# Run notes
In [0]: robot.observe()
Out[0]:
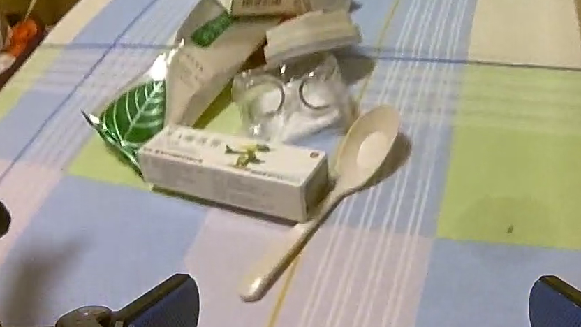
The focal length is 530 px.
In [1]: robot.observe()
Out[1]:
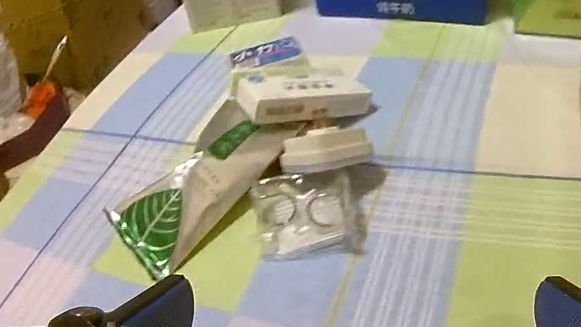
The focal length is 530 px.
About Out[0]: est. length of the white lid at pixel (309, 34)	74 millimeters
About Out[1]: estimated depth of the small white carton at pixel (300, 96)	459 millimeters
